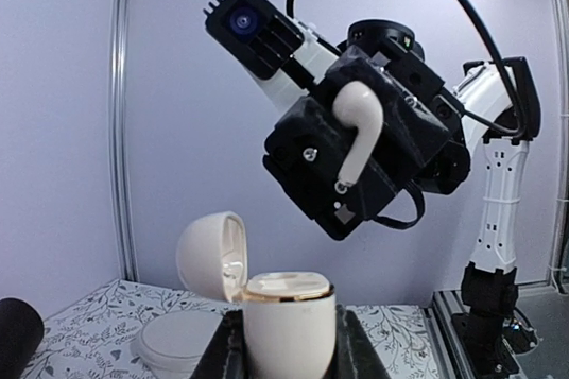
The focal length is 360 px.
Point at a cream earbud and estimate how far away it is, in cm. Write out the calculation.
Position in the image: (357, 107)
Opposite edges: (356, 81), (360, 174)
Size in pixels = √((360 − 356)² + (174 − 81)²) = 93 px
Physical size ≈ 2.8 cm
Depth = focal length × physical size ÷ size in pixels = 360 × 2.8 ÷ 93 = 10.8 cm
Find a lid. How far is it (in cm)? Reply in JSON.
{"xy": [212, 243], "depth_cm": 8.6}
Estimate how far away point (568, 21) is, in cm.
59.1
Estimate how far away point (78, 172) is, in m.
0.691
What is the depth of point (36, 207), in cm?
56.4
